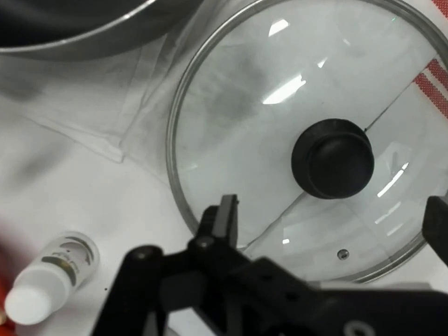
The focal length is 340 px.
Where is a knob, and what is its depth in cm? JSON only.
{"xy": [339, 160], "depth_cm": 23.4}
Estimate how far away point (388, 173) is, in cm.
29.6
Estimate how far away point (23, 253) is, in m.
0.29
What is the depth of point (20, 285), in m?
0.23
